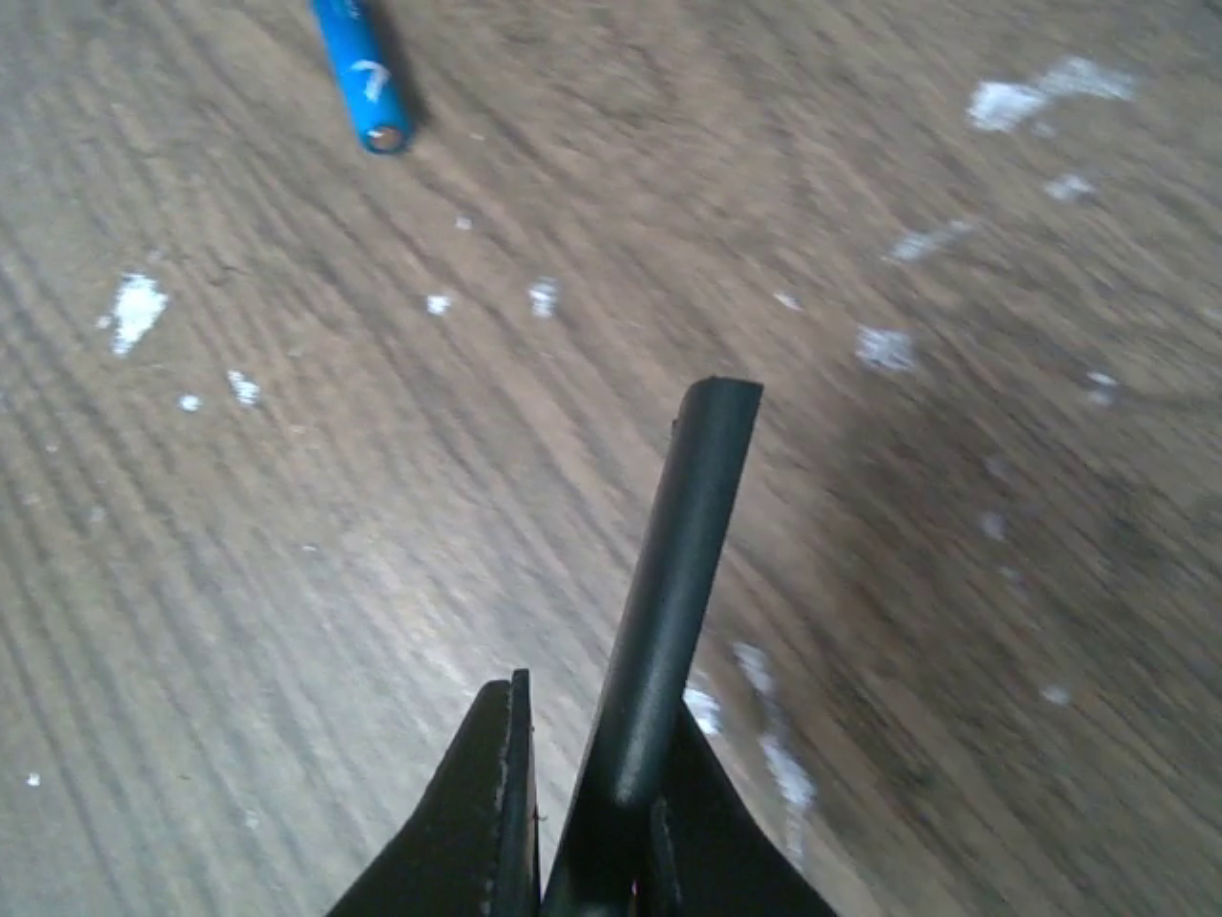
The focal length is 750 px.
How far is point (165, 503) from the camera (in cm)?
17.1
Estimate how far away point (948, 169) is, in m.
0.121
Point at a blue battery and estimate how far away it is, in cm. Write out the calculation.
Position in the image: (363, 75)
Edge pixels: (339, 83), (385, 63)
Size in pixels = sqrt((385 - 339)**2 + (83 - 63)**2) = 50 px
Actual size ~ 1.0 cm
Distance = focal length * actual size / size in pixels = 750 * 1.0 / 50 = 15.0 cm
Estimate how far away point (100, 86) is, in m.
0.198
